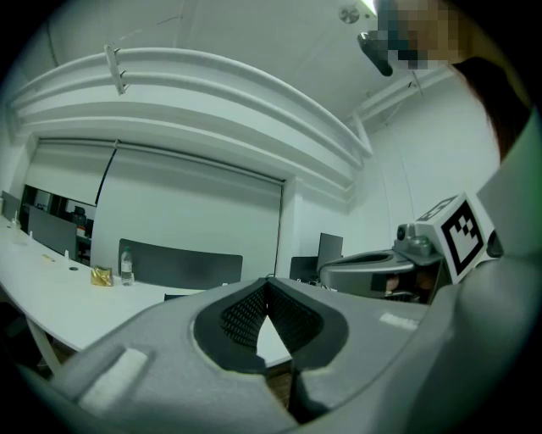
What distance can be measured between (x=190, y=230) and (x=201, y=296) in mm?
1088

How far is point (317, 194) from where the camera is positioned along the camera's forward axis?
1.463 meters

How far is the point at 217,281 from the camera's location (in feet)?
2.475

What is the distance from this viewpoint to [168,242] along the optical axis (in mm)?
863

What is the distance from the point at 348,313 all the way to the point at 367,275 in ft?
0.294

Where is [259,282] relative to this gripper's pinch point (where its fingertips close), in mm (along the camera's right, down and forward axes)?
(-16, -1, -17)

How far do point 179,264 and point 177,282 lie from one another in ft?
0.390

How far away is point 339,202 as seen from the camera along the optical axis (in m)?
1.671

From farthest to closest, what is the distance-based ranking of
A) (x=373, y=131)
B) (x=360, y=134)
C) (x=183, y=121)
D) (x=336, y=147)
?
(x=373, y=131)
(x=360, y=134)
(x=336, y=147)
(x=183, y=121)

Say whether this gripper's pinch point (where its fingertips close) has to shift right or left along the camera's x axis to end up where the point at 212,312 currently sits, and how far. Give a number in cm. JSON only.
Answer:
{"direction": "left", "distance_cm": 3.6}

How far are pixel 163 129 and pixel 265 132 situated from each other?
2.906 ft

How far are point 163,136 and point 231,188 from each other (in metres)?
0.757

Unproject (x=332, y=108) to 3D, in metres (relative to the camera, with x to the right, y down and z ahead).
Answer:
(0.975, -1.674, 1.524)

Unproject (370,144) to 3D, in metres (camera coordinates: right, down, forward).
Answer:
(1.605, -1.132, 1.571)

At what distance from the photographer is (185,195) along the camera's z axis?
96.8 cm

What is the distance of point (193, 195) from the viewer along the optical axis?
1.002 metres

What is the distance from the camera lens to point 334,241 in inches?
44.70

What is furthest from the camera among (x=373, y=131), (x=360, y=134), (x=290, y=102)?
(x=373, y=131)

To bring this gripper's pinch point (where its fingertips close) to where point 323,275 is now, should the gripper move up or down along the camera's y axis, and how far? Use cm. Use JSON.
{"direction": "down", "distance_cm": 2.3}

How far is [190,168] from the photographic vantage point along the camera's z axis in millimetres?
1013

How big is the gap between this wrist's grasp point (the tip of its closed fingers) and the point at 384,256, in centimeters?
15.1

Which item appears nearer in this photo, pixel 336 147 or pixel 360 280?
pixel 360 280

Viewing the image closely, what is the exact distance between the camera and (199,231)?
99.4cm

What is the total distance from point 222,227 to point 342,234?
1.538 m

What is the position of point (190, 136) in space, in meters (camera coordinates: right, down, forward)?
(-0.643, -0.643, 0.838)

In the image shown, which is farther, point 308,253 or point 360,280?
point 308,253

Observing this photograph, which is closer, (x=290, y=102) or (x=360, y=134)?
(x=360, y=134)
